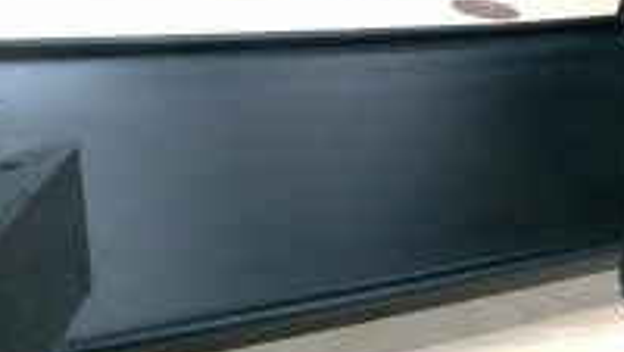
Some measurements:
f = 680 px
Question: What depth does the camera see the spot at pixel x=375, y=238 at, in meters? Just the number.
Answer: 0.199

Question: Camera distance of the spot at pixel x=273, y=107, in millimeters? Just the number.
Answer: 258

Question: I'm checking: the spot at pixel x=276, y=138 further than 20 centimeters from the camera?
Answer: Yes.

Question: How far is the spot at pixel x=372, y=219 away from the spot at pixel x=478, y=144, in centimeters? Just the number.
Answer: 6.6

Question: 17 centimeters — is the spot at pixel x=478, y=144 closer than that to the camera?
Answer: No.

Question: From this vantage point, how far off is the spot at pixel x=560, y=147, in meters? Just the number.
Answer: 0.257

